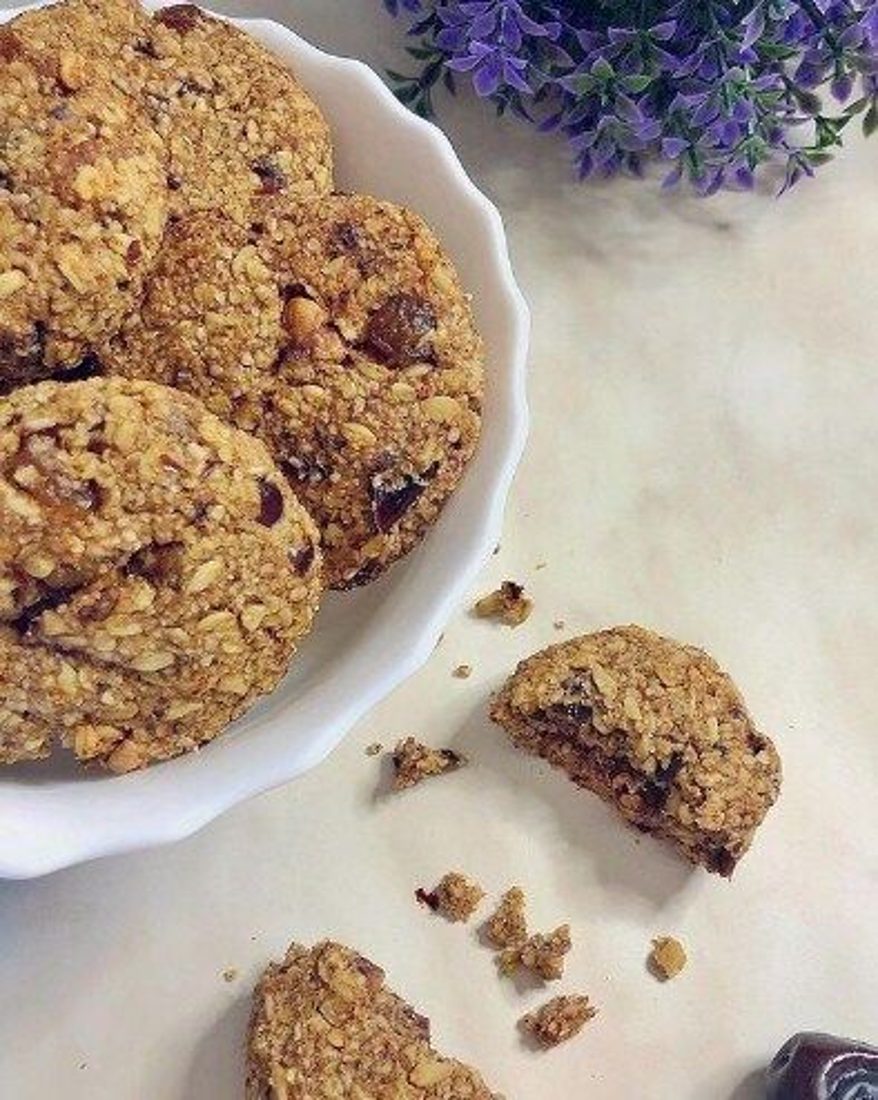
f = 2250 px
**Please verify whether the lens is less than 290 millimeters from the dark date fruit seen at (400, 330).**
nope

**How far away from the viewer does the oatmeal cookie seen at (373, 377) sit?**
406 millimeters

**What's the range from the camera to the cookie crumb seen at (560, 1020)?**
456 millimeters

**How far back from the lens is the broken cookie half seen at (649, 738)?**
460 millimeters

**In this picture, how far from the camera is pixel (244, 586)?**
388 millimeters

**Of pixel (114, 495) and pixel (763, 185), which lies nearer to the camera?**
pixel (114, 495)

